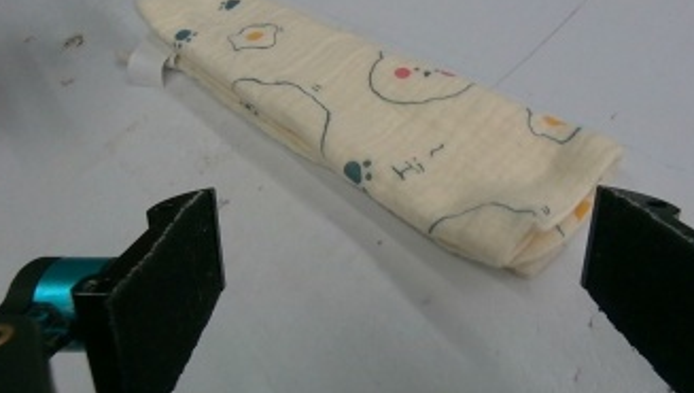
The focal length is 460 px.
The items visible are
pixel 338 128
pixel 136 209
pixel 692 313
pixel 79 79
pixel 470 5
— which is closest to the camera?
pixel 692 313

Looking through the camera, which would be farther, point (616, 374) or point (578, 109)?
point (578, 109)

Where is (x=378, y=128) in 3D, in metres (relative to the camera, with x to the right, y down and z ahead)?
(0.014, -0.029, 0.200)

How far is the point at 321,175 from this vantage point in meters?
0.219

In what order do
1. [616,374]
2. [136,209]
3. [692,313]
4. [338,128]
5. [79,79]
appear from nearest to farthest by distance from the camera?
[692,313], [616,374], [338,128], [136,209], [79,79]

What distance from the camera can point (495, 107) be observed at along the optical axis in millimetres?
193

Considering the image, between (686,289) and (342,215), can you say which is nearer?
(686,289)

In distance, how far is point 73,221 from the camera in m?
0.239

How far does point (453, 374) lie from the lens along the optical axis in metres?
0.153

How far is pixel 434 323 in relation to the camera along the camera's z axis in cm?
16.5

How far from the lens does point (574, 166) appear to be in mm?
166

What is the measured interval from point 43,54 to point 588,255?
406 millimetres

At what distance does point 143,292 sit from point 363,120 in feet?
0.481

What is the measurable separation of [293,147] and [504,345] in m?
0.131

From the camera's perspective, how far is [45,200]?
0.254 m

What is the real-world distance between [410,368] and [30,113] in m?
0.302

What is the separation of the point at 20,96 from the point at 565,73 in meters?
0.355

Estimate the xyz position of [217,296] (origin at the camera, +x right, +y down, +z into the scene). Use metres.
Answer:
(-0.028, 0.022, 0.100)

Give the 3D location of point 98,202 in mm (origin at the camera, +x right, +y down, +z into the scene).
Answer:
(-130, 3, 242)

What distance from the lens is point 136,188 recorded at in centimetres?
24.3

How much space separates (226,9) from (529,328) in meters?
0.256

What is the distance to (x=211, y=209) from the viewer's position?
102 millimetres

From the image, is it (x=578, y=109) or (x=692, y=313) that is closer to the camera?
(x=692, y=313)
